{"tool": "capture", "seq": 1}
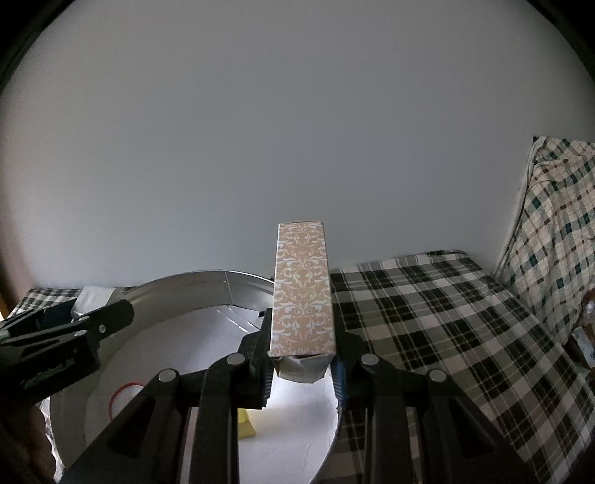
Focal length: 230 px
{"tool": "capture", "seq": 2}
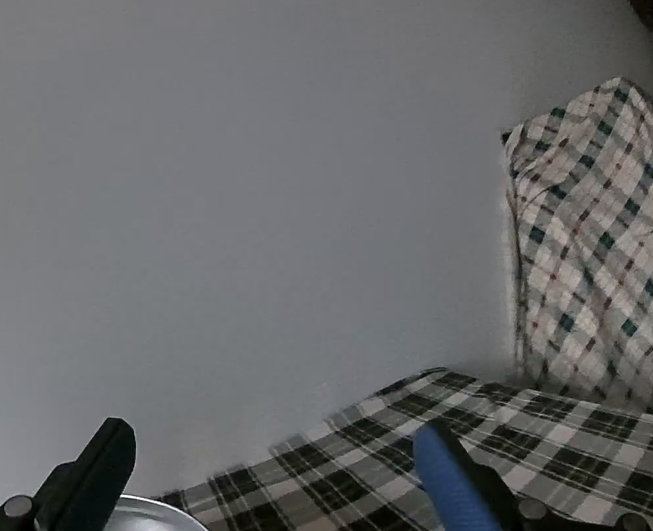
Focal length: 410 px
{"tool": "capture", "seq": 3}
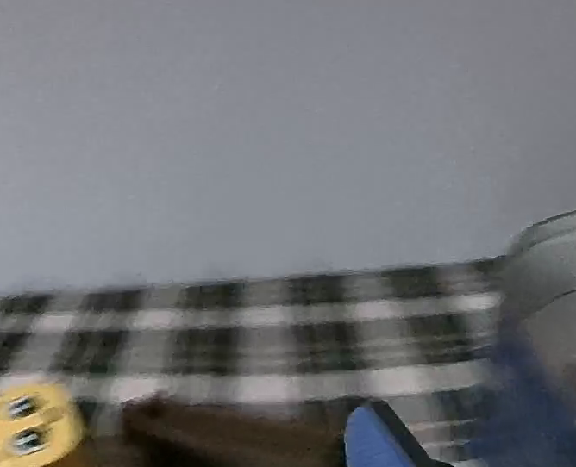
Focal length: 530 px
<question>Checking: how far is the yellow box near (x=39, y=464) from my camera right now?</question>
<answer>The depth is 169 mm.</answer>
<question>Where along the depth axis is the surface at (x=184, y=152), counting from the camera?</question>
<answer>It's 341 mm away.</answer>
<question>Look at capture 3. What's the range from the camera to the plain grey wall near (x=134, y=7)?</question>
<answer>Depth: 303 mm.</answer>
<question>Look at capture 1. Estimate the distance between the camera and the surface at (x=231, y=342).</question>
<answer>The camera is 227 mm from the surface at (x=231, y=342).</answer>
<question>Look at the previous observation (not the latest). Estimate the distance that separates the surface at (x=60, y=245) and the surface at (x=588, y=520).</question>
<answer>Roughly 451 mm in a straight line.</answer>
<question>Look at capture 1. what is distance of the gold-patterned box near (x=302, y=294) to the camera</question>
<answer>It's about 95 mm away.</answer>
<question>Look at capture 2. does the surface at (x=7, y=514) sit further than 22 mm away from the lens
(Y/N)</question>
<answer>Y</answer>
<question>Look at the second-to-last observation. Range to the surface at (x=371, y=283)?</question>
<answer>I'd estimate 451 mm.</answer>
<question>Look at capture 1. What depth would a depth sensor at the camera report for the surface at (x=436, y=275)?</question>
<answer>Looks like 325 mm.</answer>
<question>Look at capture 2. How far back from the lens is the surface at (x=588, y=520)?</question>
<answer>Maybe 175 mm.</answer>
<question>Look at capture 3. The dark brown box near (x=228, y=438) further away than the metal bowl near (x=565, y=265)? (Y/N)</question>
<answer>N</answer>
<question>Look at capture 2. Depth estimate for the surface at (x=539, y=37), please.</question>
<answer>It's 724 mm away.</answer>
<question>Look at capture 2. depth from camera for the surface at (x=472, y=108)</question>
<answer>Roughly 561 mm from the viewpoint.</answer>
